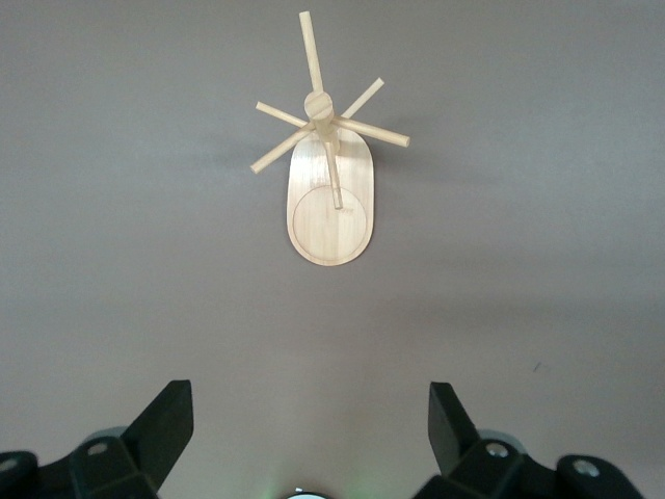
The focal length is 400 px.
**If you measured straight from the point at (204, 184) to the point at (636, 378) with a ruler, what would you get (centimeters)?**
About 78.2 cm apart.

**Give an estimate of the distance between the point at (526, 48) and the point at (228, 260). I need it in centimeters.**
About 56.7 cm apart.

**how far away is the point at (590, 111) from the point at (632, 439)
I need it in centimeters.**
Roughly 55.1 cm in a straight line.

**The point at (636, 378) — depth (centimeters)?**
That's 66.7 cm.

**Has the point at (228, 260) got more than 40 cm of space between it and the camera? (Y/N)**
Y

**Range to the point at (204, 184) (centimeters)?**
Roughly 64.3 cm from the viewpoint.

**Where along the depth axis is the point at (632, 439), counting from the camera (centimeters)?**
68.2 cm or so.

